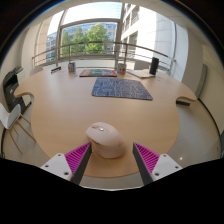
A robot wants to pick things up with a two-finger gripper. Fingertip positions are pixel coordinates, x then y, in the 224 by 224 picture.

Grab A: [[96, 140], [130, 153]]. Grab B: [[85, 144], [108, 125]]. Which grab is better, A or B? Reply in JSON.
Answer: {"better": "B", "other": "finger_hits_object"}

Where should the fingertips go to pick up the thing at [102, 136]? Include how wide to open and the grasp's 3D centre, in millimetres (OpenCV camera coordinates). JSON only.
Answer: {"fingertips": [[99, 160], [123, 135]], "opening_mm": 90, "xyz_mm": [2, 85, 197]}

